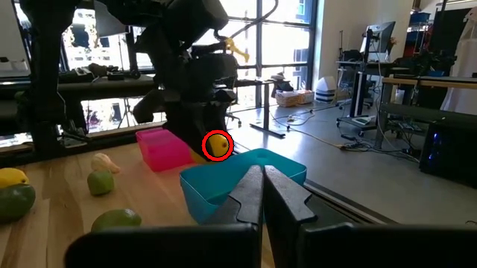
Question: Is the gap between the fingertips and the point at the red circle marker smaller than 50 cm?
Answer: yes

